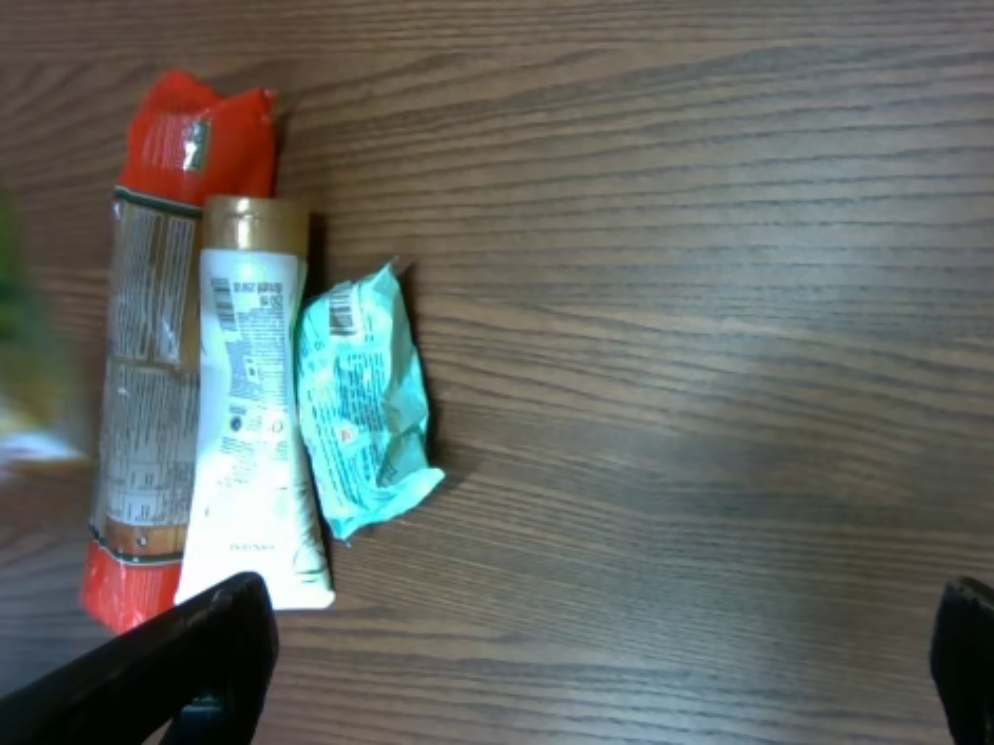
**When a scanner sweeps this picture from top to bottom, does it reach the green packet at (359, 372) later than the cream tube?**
no

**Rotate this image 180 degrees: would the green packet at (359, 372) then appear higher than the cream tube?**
no

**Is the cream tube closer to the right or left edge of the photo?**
left

